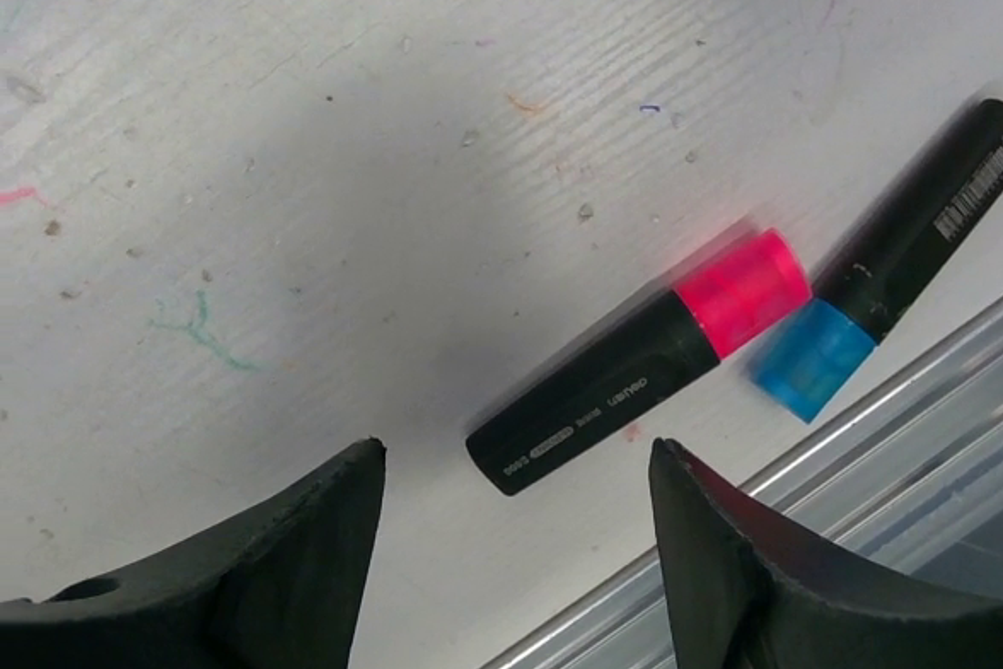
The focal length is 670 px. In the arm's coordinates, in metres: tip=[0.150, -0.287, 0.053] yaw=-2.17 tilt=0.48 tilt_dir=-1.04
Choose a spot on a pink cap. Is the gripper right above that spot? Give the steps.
Pink cap: at (753, 285)
Where the gripper would land: (491, 365)
Gap right in the image ≈ 0.070 m
Gap up in the image ≈ 0.024 m
Image right, in the arm's axes = (cos(yaw), sin(yaw)) = (cos(-2.17), sin(-2.17)) = (-0.564, -0.826)
Image up, in the arm's axes = (-sin(yaw), cos(yaw)) = (0.826, -0.564)
Move = gap right × image right + gap up × image up = 0.070 × (-0.564, -0.826) + 0.024 × (0.826, -0.564) = (-0.020, -0.071) m
Target = tip + move = (0.150, -0.287) + (-0.020, -0.071) = (0.130, -0.358) m
Length of the move = √((-0.020)² + (-0.071)²) = 0.074 m
Lined up (within 0.02 m)? 0.074 ≥ 0.02, so no
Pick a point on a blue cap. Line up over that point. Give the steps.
Blue cap: at (821, 349)
Where the gripper would land: (491, 365)
Gap right in the image ≈ 0.095 m
Gap up in the image ≈ 0.002 m
Image right, in the arm's axes = (cos(yaw), sin(yaw)) = (cos(-2.17), sin(-2.17)) = (-0.564, -0.826)
Image up, in the arm's axes = (-sin(yaw), cos(yaw)) = (0.826, -0.564)
Move = gap right × image right + gap up × image up = 0.095 × (-0.564, -0.826) + 0.002 × (0.826, -0.564) = (-0.052, -0.080) m
Target = tip + move = (0.150, -0.287) + (-0.052, -0.080) = (0.098, -0.367) m
Length of the move = √((-0.052)² + (-0.080)²) = 0.095 m
Lined up before moving (within 0.02 m)? 0.095 ≥ 0.02, so no
